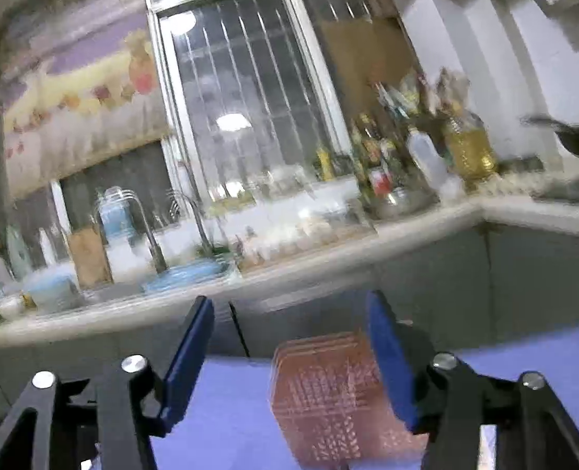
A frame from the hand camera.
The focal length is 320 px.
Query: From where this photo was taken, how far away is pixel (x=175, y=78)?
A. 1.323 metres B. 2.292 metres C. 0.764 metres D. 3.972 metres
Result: A. 1.323 metres
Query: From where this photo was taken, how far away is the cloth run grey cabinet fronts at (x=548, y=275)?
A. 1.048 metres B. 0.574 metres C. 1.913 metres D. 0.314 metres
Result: B. 0.574 metres
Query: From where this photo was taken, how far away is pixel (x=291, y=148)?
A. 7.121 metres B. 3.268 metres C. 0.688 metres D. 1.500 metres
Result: D. 1.500 metres
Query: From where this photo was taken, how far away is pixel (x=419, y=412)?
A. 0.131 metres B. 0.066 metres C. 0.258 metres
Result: B. 0.066 metres
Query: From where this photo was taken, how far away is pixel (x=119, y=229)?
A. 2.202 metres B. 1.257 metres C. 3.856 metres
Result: B. 1.257 metres
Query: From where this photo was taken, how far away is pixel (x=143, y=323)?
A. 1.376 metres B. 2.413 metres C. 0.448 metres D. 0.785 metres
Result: D. 0.785 metres
